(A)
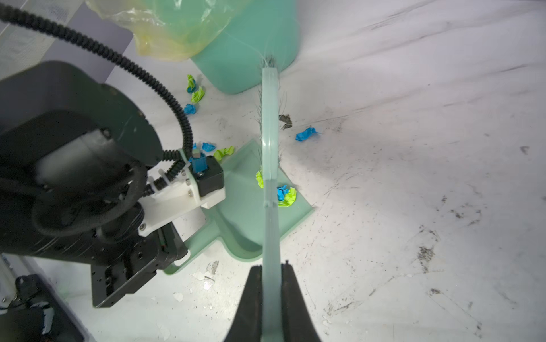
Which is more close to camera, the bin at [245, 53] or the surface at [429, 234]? The surface at [429, 234].
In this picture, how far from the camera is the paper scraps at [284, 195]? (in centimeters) 28cm.
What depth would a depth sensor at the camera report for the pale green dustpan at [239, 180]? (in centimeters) 32cm.
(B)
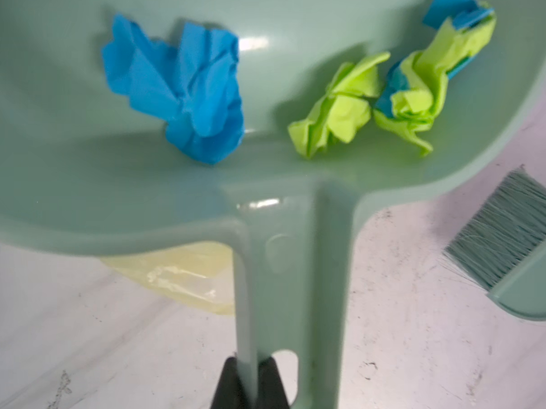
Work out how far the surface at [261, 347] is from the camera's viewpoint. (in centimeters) 8cm.
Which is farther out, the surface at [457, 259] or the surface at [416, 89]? The surface at [457, 259].
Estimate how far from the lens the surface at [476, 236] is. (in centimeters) 38cm.
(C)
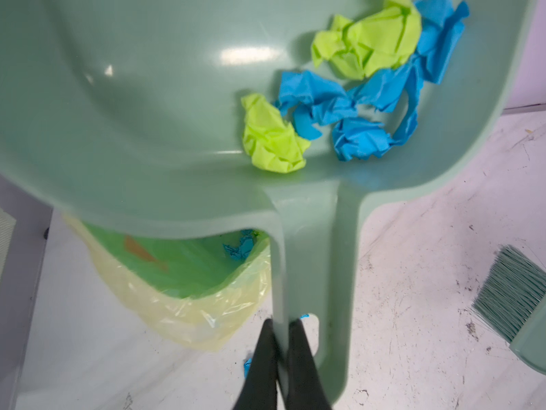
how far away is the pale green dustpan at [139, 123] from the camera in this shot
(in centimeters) 8cm.
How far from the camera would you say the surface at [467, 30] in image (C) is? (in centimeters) 8cm.
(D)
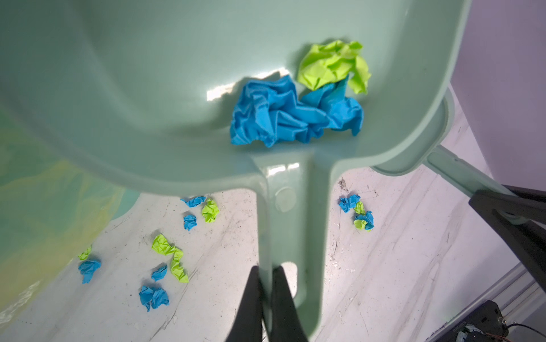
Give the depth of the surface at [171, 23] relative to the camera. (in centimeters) 6cm.
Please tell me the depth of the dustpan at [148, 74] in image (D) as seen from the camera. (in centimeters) 7cm.
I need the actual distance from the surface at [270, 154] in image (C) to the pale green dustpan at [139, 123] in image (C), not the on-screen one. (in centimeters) 4cm.
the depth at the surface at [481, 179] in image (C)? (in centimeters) 45cm.
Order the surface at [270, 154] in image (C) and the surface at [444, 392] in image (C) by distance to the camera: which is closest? The surface at [270, 154] in image (C).
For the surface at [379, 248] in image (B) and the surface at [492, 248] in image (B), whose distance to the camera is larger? The surface at [379, 248] in image (B).
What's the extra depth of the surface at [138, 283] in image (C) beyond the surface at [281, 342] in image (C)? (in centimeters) 10cm.
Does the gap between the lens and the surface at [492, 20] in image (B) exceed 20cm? No.
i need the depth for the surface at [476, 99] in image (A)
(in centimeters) 26cm.
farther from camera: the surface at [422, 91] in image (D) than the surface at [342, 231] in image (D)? No.
